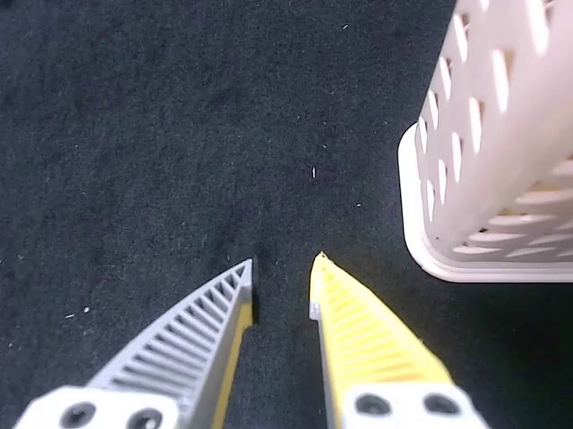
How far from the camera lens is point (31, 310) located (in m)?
0.172

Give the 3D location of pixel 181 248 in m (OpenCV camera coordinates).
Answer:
(-0.041, 0.017, 0.175)

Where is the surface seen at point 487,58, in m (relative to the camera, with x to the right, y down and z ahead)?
(0.043, -0.031, 0.084)

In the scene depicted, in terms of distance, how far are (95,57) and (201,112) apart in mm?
72

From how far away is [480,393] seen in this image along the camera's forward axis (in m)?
0.144

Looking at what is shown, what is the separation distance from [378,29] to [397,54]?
18 millimetres

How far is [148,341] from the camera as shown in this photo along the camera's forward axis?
9.5cm

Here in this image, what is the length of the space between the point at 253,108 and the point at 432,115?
9.1 cm

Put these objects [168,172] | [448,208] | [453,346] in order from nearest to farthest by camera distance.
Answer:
1. [448,208]
2. [453,346]
3. [168,172]

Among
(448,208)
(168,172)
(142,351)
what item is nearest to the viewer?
(142,351)

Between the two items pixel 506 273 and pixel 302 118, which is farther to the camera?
pixel 302 118

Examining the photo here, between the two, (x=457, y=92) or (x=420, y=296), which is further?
(x=420, y=296)

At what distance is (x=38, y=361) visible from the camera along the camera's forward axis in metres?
0.164

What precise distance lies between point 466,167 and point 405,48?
0.404 feet

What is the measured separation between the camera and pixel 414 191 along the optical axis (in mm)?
164

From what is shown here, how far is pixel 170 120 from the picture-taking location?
19.9cm

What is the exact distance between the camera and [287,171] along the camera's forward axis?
183 millimetres

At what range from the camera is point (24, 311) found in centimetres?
17.2

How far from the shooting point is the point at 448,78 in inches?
4.54

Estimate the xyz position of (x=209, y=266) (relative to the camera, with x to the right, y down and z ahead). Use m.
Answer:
(-0.028, 0.024, 0.170)

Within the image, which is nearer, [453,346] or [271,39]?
[453,346]

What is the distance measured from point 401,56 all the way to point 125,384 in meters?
0.184

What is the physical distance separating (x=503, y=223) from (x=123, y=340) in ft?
0.464
